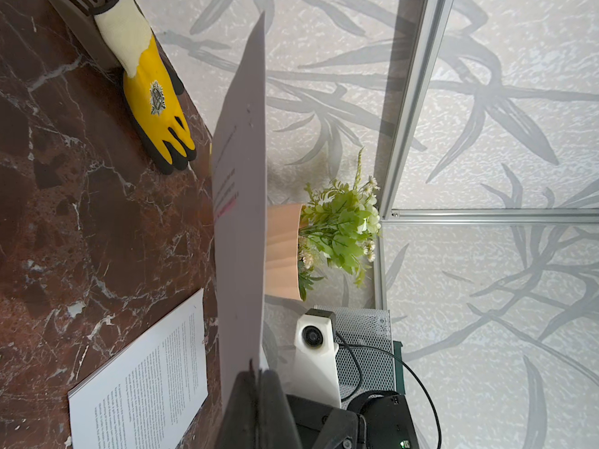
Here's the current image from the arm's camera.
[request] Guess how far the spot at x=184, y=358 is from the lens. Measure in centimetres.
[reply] I'd estimate 51.7 centimetres.
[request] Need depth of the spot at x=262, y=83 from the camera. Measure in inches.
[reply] About 3.5 inches.
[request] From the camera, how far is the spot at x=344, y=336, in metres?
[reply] Depth: 0.749 metres.
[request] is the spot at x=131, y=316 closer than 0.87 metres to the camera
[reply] Yes
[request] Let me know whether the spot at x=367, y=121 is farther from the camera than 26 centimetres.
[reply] Yes
